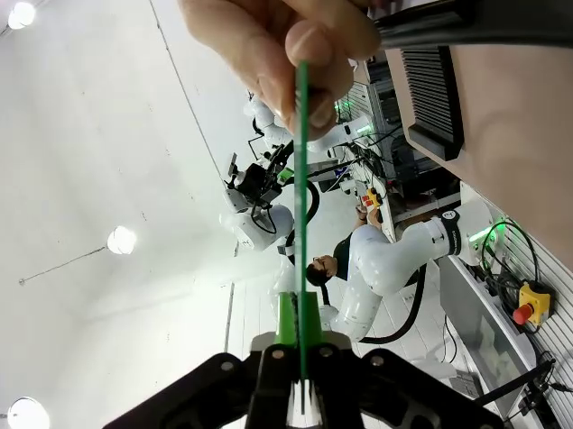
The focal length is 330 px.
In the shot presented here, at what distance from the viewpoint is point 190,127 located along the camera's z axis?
4721 mm

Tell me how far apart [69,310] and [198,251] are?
2.393 m

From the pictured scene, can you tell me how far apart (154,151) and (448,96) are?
16.364ft

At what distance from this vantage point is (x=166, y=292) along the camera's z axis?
13.822 feet

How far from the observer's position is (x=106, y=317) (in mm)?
4031

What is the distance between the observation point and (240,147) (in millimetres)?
4964

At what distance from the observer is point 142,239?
17.917 feet

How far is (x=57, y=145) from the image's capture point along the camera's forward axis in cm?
445.2

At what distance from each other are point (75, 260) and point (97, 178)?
145.3 centimetres

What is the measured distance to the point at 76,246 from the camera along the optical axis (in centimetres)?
479.9

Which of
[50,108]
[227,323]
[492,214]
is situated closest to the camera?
[492,214]

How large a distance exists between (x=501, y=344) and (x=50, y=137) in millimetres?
6118

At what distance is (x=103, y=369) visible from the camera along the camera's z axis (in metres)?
3.096

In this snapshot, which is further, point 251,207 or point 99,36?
point 99,36

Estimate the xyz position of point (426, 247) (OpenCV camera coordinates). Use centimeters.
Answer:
(36.4, 8.5, 78.9)

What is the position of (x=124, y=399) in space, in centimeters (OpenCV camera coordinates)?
(-166.5, 189.5, 265.6)

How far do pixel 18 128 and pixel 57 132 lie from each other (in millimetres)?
763

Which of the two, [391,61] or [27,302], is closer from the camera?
[391,61]

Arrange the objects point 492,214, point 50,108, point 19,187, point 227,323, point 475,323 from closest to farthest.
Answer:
point 492,214
point 475,323
point 227,323
point 19,187
point 50,108

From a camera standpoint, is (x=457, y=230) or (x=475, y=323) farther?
(x=475, y=323)

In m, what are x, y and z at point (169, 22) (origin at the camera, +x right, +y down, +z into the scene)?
(-1.706, -2.799, 3.939)

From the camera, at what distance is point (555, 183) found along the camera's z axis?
324 mm

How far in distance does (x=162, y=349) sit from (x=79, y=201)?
3343 millimetres
